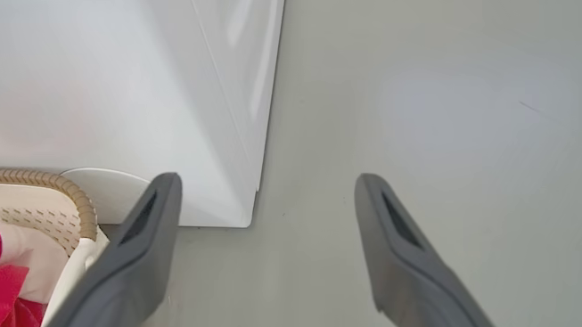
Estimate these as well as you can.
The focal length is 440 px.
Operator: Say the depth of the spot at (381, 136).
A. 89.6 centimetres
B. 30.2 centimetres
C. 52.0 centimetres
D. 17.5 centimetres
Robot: C
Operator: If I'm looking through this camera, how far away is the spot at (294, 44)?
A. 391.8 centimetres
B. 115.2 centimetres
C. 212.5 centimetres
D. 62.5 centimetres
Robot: D
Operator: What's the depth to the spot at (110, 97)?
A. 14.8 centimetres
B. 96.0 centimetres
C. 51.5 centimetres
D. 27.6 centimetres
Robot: D
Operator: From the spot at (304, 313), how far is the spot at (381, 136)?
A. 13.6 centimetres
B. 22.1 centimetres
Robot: B
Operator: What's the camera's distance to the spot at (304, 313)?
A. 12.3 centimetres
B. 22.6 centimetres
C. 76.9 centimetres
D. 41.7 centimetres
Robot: D
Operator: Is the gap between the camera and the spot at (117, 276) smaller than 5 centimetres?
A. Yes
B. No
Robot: B
